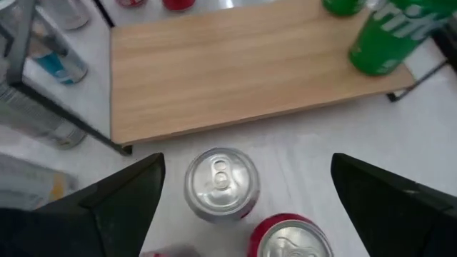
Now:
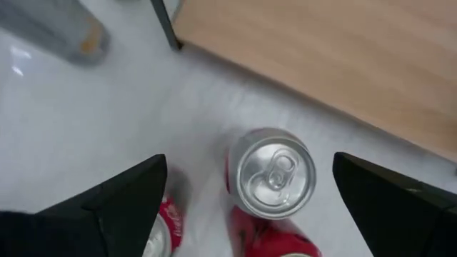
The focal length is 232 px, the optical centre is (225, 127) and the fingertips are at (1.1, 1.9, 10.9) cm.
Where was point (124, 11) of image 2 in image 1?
[79, 156]
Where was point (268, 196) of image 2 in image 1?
[223, 197]
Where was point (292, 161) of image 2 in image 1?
[224, 162]
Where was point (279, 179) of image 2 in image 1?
[223, 179]
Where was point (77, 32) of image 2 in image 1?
[45, 185]
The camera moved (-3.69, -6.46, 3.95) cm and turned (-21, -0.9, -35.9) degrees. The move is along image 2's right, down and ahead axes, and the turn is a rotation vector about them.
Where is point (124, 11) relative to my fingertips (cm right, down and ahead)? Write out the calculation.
In image 1: (79, 156)
Lens distortion: small
Corrected for the turn = (79, 156) rotated by (21, 0.9, 35.9) degrees = (109, -24)
Shift in y = -24 - 11 = -35 px
Pixels from centre = -24 - 127 = -151 px
Depth = (focal length × move down - pixels from centre × move ahead) / shift = (232 × (-6.46) - (-151) × 3.95) / (-35) = (-1498.72 - (-596.45)) / (-35) = -902.27 / (-35) = 25.8 cm
Right of the camera ≈ -11.4 cm
Down from the camera ≈ -13.1 cm
From the fingertips = (right, down, depth) - fingertips = (-11.4, -13.1, 25.8) - (1.1, 1.9, 10.9) = (-12.5, -15.0, 14.9) cm
Is that point where the fingertips would close? no
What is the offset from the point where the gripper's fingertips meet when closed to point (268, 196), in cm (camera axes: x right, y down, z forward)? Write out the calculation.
In image 1: (223, 197)
Lens distortion: small
Corrected for the turn = (223, 197) rotated by (21, 0.9, 35.9) degrees = (213, 102)
Shift in y = 102 - 196 = -94 px
Pixels from centre = 102 - 127 = -25 px
Depth = (focal length × move down - pixels from centre × move ahead) / shift = (232 × (-6.46) - (-25) × 3.95) / (-94) = (-1498.72 - (-98.75)) / (-94) = -1399.97 / (-94) = 14.9 cm
Right of the camera = (x - centre x) × depth / focal length = (268 - 225) × 14.9 / 232 = 2.8 cm
Down from the camera = (y - centre y) × depth / focal length = (196 - 127) × 14.9 / 232 = 4.4 cm
From the fingertips = (right, down, depth) - fingertips = (2.8, 4.4, 14.9) - (1.1, 1.9, 10.9) = (1.7, 2.5, 4.0) cm
Is that point where the fingertips would close? no
